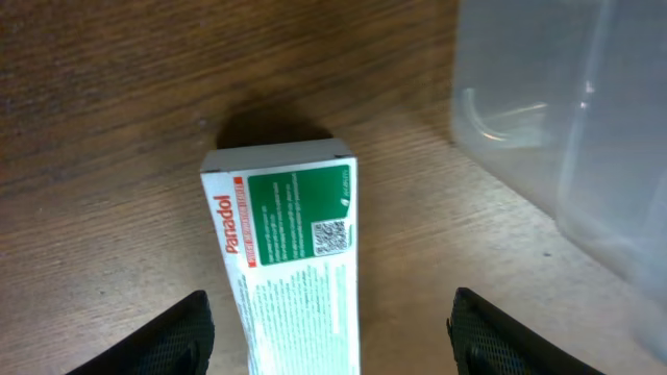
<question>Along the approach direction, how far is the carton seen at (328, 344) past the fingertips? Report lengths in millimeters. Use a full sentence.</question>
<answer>Along where the gripper points, the separation between its tips and the carton seen at (328, 344) is 27 mm.</answer>
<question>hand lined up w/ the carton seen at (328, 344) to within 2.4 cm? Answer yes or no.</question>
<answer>no</answer>
